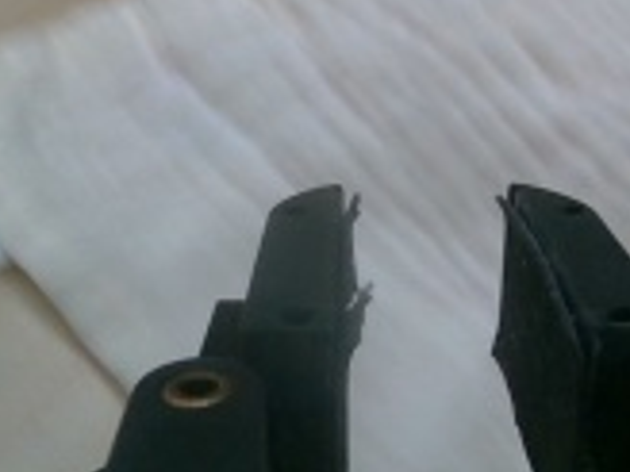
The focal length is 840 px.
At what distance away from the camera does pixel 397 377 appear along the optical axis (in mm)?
165

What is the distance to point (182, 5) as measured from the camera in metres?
0.201

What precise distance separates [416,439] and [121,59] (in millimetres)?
106

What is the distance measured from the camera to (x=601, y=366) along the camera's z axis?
7.1cm

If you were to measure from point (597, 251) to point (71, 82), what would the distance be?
0.440 feet

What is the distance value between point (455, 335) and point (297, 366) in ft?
0.338

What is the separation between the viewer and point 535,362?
0.085 m

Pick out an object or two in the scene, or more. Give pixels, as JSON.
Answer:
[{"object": "cloth", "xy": [605, 70]}]

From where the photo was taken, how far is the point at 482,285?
181 mm

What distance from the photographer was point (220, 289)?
166 mm

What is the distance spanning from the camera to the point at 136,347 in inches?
6.16

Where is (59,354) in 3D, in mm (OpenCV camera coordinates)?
(-46, 21, 154)

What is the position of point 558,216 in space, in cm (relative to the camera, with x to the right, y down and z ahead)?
(2.8, -0.2, 9.4)

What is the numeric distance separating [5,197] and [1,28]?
0.047 m

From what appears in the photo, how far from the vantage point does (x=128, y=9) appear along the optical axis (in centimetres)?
19.8
